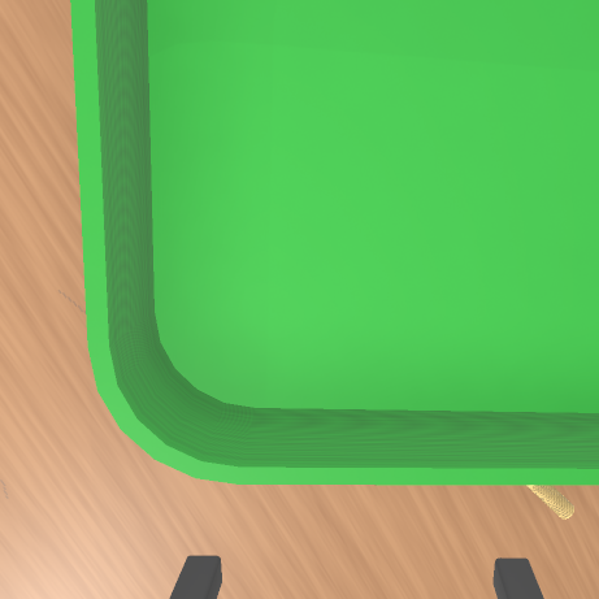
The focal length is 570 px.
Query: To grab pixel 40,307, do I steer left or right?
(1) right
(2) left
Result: (2) left
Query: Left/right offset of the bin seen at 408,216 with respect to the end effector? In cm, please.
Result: right by 1.9 centimeters
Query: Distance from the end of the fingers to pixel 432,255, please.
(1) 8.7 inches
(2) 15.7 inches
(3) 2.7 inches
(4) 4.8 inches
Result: (4) 4.8 inches
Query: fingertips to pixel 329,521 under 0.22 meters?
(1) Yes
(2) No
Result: (1) Yes
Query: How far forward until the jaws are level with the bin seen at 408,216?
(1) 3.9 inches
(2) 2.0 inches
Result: (1) 3.9 inches
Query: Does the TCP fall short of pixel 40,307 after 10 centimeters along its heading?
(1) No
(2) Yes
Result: (1) No
